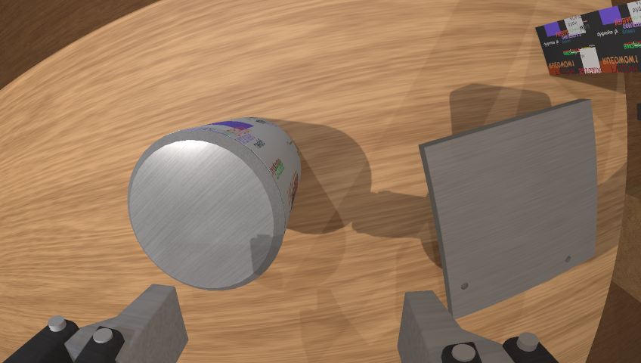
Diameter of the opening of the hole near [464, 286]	0.007 m
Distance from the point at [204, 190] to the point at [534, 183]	0.237 m
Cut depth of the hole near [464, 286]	0.004 m
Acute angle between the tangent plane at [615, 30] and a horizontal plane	90°
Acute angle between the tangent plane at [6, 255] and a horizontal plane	0°
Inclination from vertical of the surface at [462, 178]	90°
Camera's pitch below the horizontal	76°
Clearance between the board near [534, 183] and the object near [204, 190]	0.086 m
